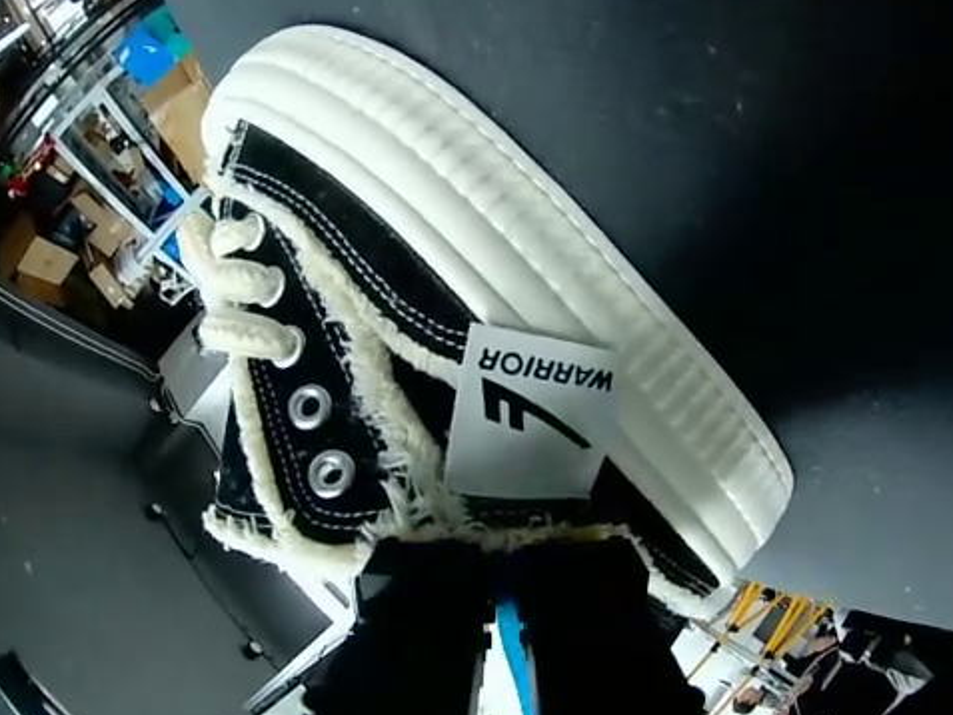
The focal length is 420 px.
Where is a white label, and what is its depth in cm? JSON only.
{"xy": [536, 418], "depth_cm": 8.8}
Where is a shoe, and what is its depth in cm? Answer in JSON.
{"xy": [380, 220], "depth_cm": 8.9}
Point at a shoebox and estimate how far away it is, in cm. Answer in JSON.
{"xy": [176, 100], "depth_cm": 50.5}
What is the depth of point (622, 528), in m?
0.092
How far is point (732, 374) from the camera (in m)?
0.092
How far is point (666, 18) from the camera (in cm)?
4.1
